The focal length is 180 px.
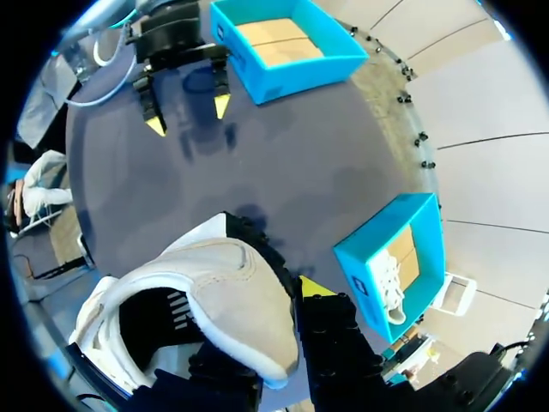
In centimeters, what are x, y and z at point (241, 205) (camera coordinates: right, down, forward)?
(-10.1, -1.2, 39.2)

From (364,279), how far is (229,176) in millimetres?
380

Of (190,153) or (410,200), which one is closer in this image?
(190,153)

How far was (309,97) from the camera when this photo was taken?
41.6cm

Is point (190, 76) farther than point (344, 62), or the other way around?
point (190, 76)

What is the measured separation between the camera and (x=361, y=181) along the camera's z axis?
0.465 meters

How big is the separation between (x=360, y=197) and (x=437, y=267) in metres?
0.404

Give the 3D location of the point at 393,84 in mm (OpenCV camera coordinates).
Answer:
(1250, -1489, 1461)

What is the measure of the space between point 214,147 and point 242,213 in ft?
0.540

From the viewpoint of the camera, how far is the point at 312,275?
0.444m

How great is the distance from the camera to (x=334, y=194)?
0.446 metres

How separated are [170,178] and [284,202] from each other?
0.275 m

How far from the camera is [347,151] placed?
451mm

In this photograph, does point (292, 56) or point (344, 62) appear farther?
point (292, 56)

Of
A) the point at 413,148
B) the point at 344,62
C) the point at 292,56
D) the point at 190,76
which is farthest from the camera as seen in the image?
the point at 413,148

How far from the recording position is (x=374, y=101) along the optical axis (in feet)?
4.532

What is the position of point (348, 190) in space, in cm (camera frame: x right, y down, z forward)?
(16.3, -5.5, 45.6)

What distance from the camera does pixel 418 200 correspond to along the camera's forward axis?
1.298ft

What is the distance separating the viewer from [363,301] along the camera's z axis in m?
0.436

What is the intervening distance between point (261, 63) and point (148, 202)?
0.384m

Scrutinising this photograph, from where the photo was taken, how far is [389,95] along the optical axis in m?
1.437

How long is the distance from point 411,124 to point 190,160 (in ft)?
7.211

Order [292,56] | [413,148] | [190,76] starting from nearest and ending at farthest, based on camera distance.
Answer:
[190,76] < [292,56] < [413,148]
